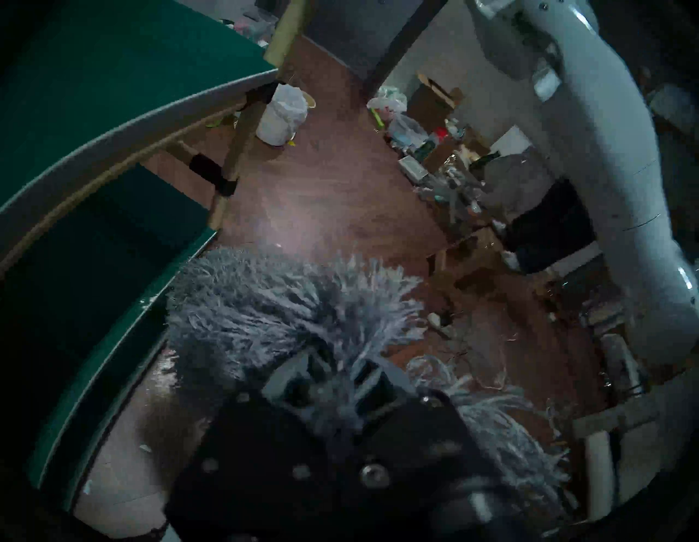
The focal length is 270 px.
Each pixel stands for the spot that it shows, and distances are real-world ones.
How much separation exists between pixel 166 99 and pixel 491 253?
1.51m

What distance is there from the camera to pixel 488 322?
187.5 centimetres

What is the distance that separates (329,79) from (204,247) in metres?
2.99

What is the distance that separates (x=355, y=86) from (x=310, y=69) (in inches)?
28.51

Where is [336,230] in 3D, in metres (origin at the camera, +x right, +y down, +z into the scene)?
(-0.039, -0.206, 1.420)

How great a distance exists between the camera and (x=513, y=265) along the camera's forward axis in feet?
4.46

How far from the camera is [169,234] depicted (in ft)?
1.39

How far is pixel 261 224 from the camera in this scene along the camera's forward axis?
115.3cm

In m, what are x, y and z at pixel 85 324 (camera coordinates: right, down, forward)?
(-0.343, 0.073, 0.292)

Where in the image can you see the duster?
(283, 302)

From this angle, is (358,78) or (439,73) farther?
(358,78)

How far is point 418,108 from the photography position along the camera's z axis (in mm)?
2783

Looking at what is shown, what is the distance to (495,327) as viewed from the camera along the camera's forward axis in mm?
1899

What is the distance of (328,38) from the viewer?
3564mm

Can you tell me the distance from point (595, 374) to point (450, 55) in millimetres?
4477

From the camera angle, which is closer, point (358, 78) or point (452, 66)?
point (452, 66)

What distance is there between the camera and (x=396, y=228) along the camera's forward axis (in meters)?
1.78

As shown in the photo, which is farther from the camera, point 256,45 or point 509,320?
point 509,320
